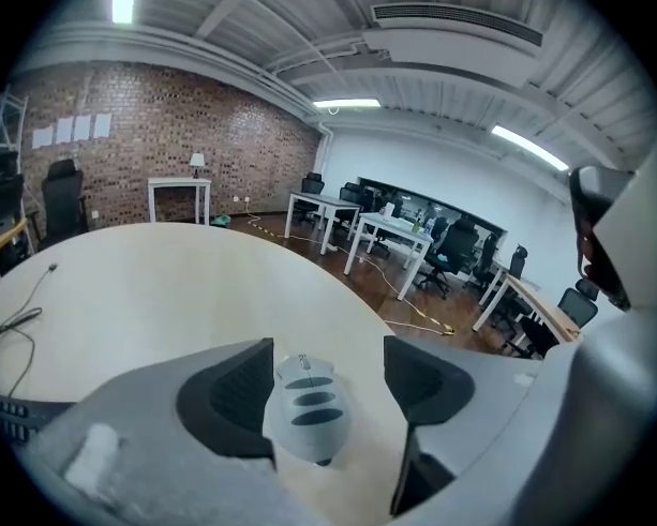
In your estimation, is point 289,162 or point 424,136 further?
point 289,162

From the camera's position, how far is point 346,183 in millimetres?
3356

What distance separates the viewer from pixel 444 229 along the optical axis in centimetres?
289.1

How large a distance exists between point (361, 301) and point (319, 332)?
0.124 m

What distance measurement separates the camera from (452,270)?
1900 millimetres

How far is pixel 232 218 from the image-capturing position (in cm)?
276.5

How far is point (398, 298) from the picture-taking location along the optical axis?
1.746m

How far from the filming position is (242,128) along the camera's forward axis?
206.2cm

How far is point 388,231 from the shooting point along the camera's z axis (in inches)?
112.72

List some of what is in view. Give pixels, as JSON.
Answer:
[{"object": "rounded grey mouse", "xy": [305, 408]}]

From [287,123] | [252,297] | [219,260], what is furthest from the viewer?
[287,123]

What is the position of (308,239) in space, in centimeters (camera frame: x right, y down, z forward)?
(-34.9, -40.7, 271.9)

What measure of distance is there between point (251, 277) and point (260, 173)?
132.38 inches

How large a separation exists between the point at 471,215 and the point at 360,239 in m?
2.347

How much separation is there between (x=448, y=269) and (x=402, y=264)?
94.4cm

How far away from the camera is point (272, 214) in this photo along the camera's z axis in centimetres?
356.4

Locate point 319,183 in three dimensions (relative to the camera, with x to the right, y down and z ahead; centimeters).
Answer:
(-18.1, -170.6, 322.5)

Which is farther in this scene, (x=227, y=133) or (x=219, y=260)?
(x=227, y=133)
